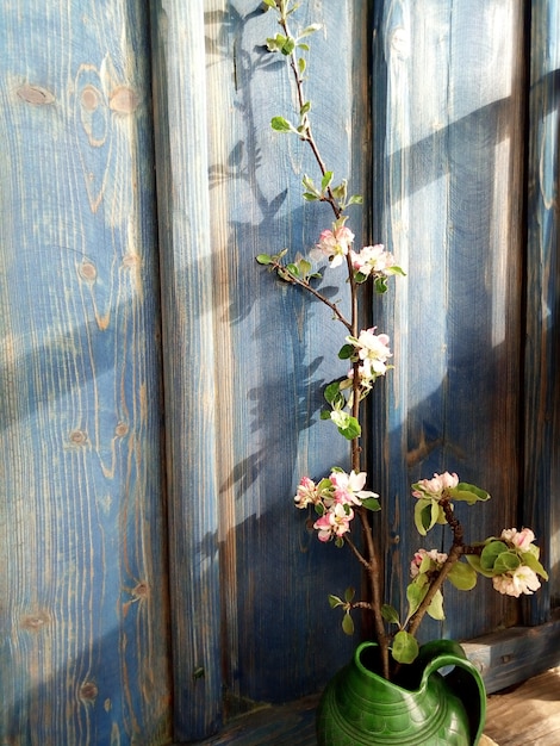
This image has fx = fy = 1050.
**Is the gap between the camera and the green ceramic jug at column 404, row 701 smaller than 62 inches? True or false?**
True

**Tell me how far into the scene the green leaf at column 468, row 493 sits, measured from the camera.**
42.0 inches

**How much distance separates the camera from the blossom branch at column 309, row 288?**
43.9 inches

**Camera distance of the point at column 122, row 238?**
40.9 inches

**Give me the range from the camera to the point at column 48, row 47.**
38.8 inches

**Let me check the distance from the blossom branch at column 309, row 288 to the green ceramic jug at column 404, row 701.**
17.0 inches

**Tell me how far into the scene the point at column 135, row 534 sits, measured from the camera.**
42.3 inches

